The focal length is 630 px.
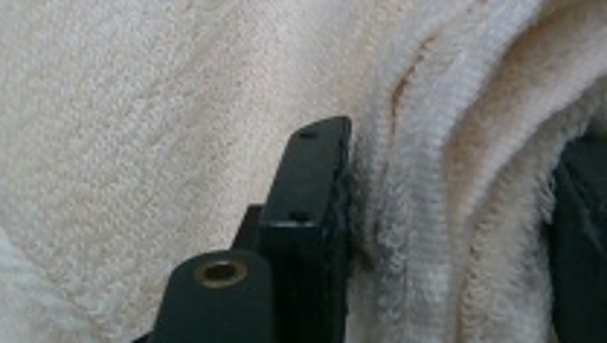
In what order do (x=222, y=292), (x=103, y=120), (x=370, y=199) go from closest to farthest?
(x=222, y=292)
(x=370, y=199)
(x=103, y=120)

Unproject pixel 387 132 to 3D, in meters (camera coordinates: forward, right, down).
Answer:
(0.089, 0.012, -0.006)

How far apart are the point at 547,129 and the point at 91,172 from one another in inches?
3.55

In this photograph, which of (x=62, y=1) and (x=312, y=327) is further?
(x=62, y=1)

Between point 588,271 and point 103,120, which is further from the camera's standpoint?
point 103,120

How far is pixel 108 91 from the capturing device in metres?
0.14

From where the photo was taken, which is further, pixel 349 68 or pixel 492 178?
pixel 349 68

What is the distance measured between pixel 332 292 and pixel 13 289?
0.238ft

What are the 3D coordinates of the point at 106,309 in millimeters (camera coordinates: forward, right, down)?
(121, -35, 25)

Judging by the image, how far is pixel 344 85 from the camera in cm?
11.4

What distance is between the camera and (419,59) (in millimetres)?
86

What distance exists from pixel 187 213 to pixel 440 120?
6.7 cm

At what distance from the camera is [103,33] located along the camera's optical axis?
0.14 meters

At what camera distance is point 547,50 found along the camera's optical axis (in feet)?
0.27

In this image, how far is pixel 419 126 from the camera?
0.272 feet

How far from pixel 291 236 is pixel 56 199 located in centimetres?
7.3

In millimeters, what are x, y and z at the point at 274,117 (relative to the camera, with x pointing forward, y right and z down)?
(136, -6, -12)

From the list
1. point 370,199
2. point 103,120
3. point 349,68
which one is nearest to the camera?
point 370,199

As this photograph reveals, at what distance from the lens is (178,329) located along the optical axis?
0.198ft

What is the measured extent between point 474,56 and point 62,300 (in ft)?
0.28

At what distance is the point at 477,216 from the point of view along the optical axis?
0.08 m

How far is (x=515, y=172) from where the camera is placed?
0.279 feet

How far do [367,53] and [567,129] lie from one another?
0.04m
